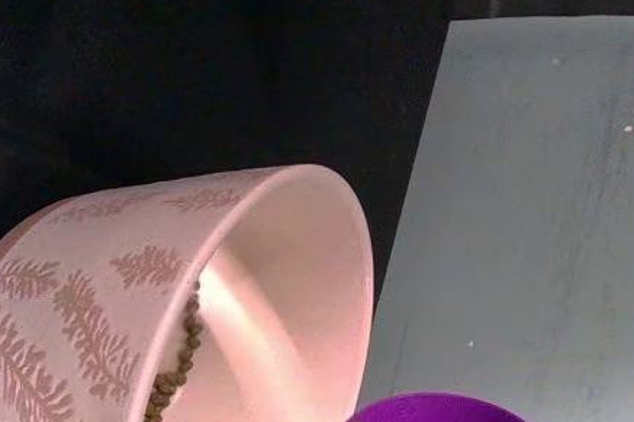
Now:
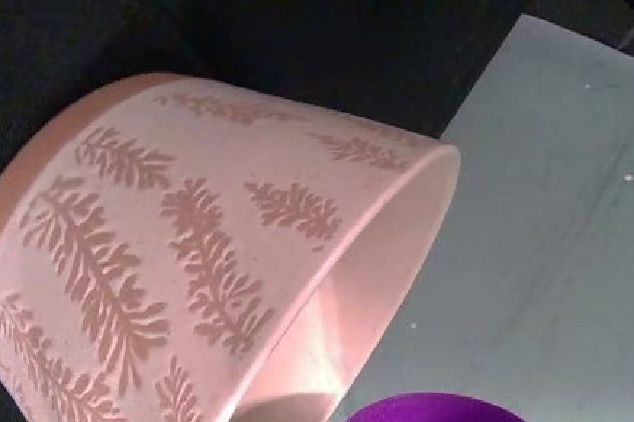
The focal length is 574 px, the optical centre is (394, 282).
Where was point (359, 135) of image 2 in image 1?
[206, 187]
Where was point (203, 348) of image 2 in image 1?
[98, 405]
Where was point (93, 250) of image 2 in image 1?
[14, 358]
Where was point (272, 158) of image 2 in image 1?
[129, 233]
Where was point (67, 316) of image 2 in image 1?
[10, 419]
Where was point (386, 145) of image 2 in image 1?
[229, 186]
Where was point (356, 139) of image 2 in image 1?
[201, 192]
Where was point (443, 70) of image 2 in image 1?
[379, 101]
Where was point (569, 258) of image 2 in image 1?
[598, 227]
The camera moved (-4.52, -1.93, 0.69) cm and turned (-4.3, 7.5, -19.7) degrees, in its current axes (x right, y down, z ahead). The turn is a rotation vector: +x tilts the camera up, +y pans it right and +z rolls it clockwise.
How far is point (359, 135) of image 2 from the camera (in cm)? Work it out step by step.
Match in image 1: (206, 187)
Lens distortion: small
Corrected for the turn = (206, 187) rotated by (4.3, -7.5, 19.7) degrees = (170, 61)
Disparity in x = 170 - 359 = -189 px
Pixels from centre = 170 - 394 = -224 px
Depth = (focal length × move right - pixels from centre × move ahead) / disparity = (574 × (-4.52) - (-224) × 0.69) / (-189) = (-2594.48 - (-154.56)) / (-189) = -2439.92 / (-189) = 12.9 cm
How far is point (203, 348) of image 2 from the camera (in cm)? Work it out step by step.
Match in image 1: (98, 405)
Lens distortion: small
Corrected for the turn = (98, 405) rotated by (4.3, -7.5, 19.7) degrees = (-20, 242)
Disparity in x = -20 - 203 = -223 px
Pixels from centre = -20 - 394 = -414 px
Depth = (focal length × move right - pixels from centre × move ahead) / disparity = (574 × (-4.52) - (-414) × 0.69) / (-223) = (-2594.48 - (-285.66)) / (-223) = -2308.82 / (-223) = 10.4 cm
